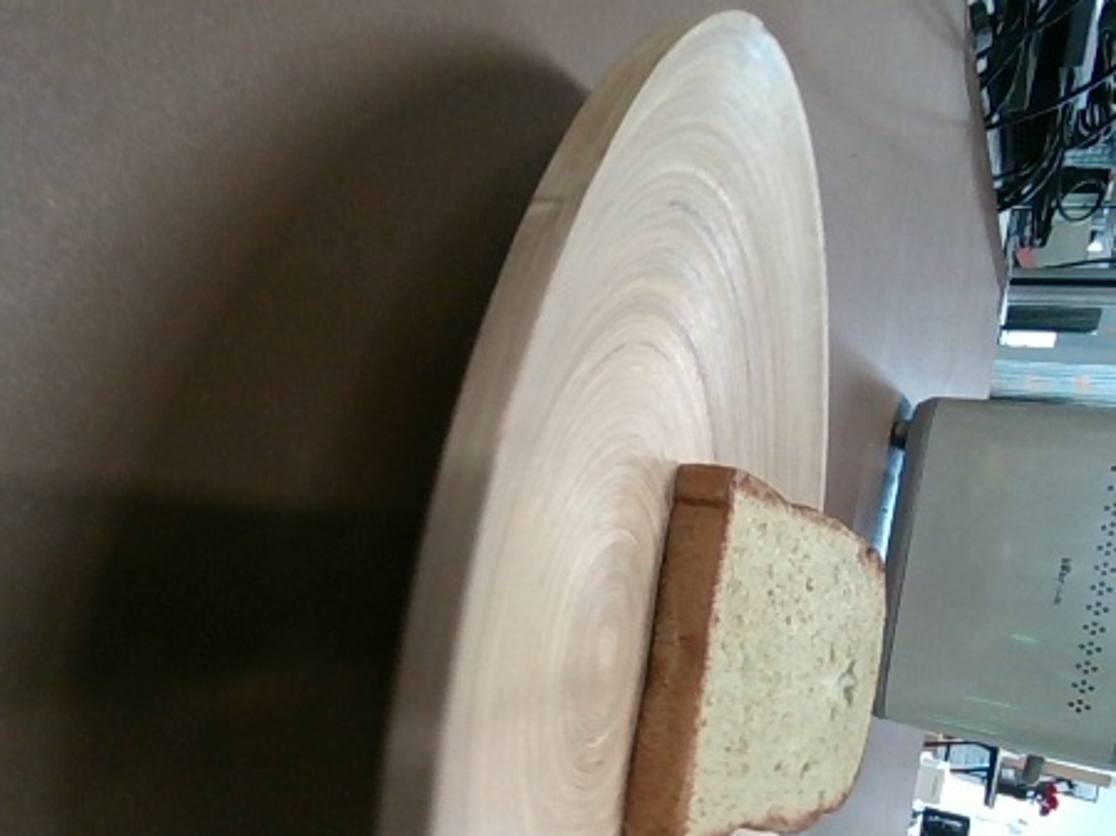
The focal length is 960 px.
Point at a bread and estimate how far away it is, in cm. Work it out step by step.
Pixel: (755, 713)
Endpoints: (737, 827), (787, 501)
Apparent size = sqrt((787 - 737)**2 + (827 - 501)**2) = 330 px
Real size ~ 10.0 cm
Distance = focal length * real size / apparent size = 960 * 10.0 / 330 = 29.1 cm
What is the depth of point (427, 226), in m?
0.193
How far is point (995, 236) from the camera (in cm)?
107.0
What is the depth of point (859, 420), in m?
0.591
